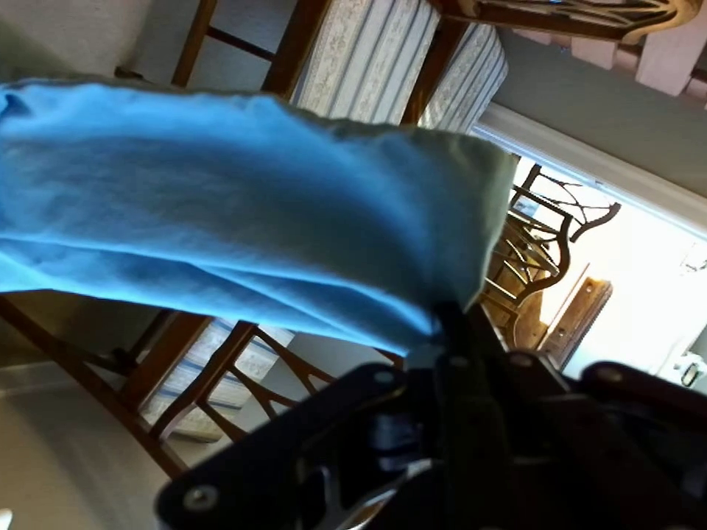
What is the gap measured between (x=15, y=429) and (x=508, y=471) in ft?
4.47

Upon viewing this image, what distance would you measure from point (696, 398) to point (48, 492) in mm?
1246

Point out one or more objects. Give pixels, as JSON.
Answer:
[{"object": "sheet", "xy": [199, 199]}]

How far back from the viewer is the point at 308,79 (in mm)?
979

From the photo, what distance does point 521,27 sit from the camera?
118.7cm

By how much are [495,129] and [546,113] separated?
172 millimetres

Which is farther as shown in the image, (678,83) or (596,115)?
(596,115)

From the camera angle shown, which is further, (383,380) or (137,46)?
(137,46)

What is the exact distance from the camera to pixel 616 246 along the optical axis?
3.06 metres

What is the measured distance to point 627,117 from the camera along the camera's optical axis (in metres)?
1.67

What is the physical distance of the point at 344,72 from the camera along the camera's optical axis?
105.3 cm

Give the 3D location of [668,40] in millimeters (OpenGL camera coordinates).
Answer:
(760, 542, -1293)

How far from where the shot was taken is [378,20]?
1.06 meters

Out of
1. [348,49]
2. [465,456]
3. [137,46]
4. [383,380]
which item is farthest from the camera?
[137,46]

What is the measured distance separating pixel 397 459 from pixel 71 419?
1402 mm

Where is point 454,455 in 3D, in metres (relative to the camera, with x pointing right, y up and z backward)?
(0.017, -0.031, -0.088)

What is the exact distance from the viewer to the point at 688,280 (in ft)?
9.57

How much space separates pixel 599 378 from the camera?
11.8cm
